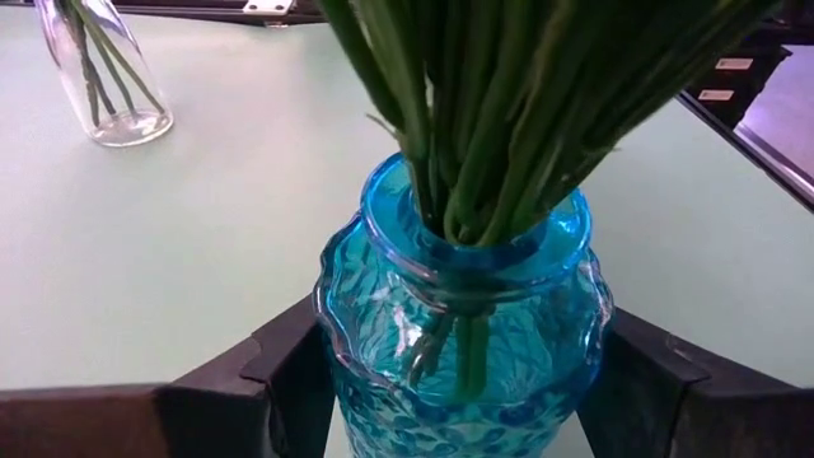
finger-to-blue vase at (524, 286) gap: 0.05 metres.
